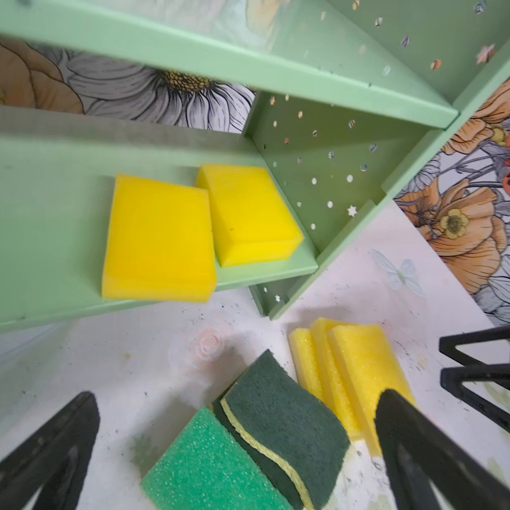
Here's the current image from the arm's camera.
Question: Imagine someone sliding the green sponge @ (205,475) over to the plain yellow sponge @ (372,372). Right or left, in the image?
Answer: right

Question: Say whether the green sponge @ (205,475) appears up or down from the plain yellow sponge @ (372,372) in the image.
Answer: down

